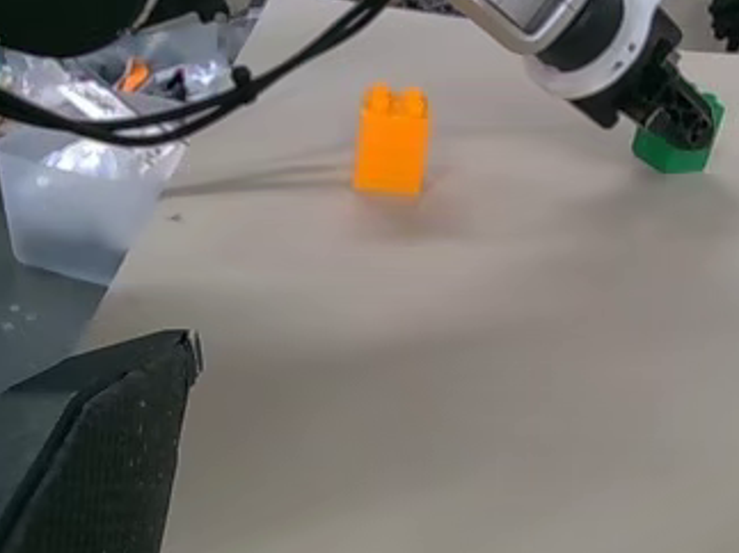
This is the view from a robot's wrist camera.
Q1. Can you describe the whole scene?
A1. A pale tabletop holds an upright orange block with studs on top, and a green block sits at the far right by the end of a silver, white and black robot arm. Black cables cross the upper left, above a translucent bin holding clear plastic packaging. A dark gripper finger pokes in at the lower left.

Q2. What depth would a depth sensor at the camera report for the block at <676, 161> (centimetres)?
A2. 47.1 centimetres

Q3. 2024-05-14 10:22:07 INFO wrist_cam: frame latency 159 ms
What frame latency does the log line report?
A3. 159 ms

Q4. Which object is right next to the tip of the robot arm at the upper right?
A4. A green block is next to the arm's tip.

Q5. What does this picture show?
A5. A robot arm reaches over a pale tabletop that has an orange block and a green block on it.

